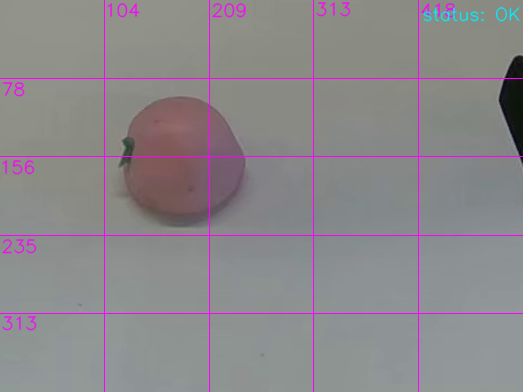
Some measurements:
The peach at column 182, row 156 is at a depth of 13in.
